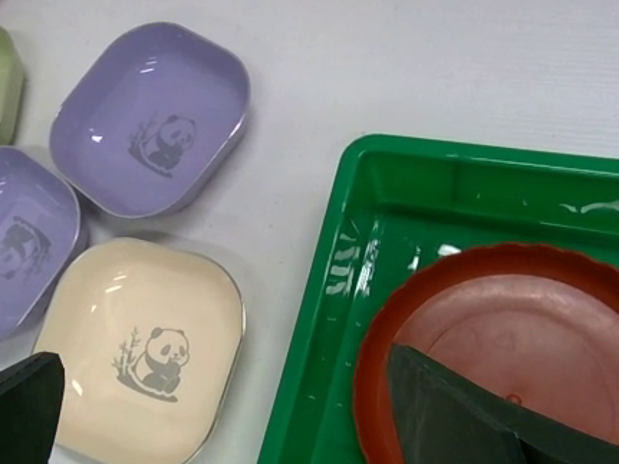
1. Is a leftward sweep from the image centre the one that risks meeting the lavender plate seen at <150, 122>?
Yes.
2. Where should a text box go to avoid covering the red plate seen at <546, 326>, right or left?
Left.
